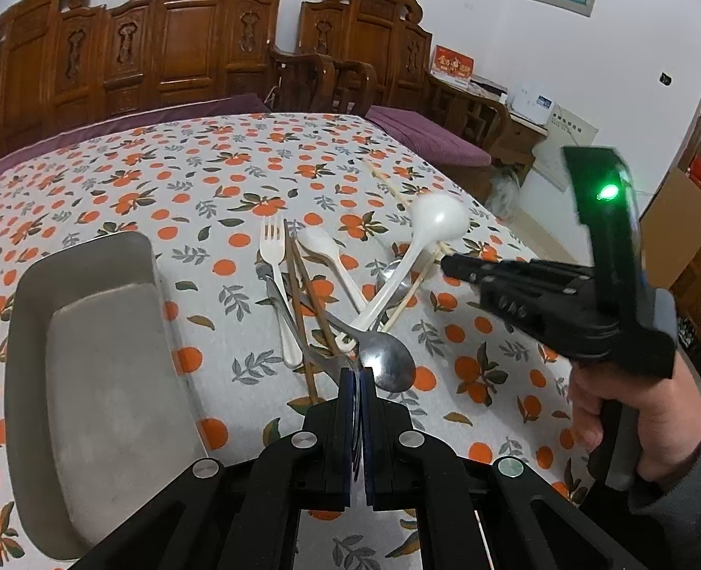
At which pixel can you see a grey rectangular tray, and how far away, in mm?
[99,359], 173 mm

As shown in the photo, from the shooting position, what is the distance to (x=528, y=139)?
1391 millimetres

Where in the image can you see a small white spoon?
(324, 249)

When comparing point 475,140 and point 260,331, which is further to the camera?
point 475,140

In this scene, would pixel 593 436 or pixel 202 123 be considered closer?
pixel 593 436

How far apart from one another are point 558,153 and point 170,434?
192.8 cm

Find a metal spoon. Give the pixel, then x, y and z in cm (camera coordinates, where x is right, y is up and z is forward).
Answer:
(388, 354), at (2.9, -5.3, 23.9)

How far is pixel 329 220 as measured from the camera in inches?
13.84

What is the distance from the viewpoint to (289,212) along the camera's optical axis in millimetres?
347

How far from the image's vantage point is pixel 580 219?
120mm

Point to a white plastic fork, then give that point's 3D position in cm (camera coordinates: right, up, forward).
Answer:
(272, 252), at (-7.3, 3.1, 29.0)

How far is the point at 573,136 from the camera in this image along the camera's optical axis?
1255mm

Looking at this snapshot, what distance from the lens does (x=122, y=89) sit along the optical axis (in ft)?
2.525

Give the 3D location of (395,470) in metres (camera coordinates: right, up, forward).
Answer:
(0.011, -0.047, 0.071)

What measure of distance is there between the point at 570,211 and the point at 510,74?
0.896 metres

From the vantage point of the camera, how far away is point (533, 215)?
1.618 m

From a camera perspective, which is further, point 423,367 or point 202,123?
point 202,123

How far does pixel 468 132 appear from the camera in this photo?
1.247 m

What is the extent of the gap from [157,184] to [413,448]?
0.413 m

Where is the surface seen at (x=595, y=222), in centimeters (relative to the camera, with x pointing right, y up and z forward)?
(11.4, 3.0, 11.3)

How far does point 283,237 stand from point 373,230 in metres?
0.106
